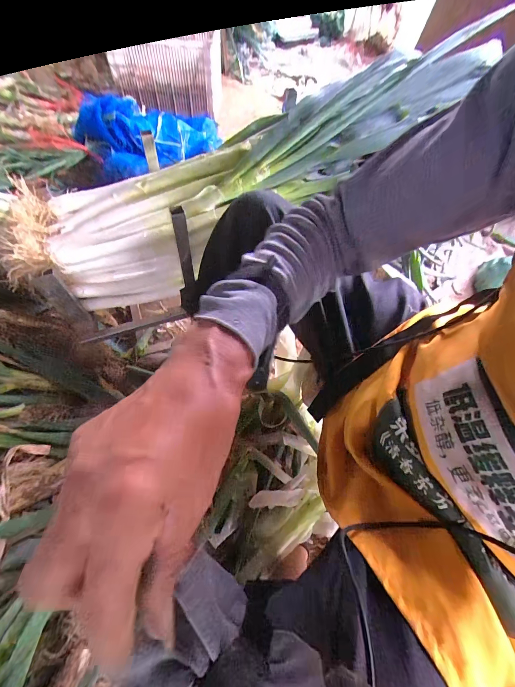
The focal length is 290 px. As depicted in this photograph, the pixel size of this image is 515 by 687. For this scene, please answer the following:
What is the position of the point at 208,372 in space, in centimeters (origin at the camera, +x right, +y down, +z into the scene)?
(-2.8, 1.7, 16.6)

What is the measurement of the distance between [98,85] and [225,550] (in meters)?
2.733

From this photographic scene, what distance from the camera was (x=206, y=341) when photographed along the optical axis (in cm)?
18.1

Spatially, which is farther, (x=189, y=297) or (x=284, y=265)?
(x=189, y=297)

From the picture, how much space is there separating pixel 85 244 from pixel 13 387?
0.355m

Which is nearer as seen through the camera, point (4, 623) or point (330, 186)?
point (4, 623)

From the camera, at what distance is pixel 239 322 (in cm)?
19.1

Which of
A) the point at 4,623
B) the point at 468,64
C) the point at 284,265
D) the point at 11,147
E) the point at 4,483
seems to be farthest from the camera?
the point at 11,147

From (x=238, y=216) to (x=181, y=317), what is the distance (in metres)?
0.307

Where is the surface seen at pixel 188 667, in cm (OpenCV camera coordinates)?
(-3.7, 17.4, 15.2)

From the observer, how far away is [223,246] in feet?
1.898

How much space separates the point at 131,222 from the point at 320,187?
38.1 centimetres

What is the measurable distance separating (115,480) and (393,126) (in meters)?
0.694

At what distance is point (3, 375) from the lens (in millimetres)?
609

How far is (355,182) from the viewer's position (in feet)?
0.883

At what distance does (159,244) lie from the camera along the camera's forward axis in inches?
22.22

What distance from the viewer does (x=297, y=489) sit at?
582 millimetres

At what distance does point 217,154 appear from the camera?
0.616m

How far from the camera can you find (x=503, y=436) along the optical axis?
0.899 ft

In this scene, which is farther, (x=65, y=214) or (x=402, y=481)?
(x=65, y=214)

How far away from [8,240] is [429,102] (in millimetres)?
823

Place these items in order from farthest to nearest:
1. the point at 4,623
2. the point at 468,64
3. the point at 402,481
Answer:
1. the point at 468,64
2. the point at 4,623
3. the point at 402,481

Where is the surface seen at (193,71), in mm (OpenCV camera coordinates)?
(-326, -1372, 1483)
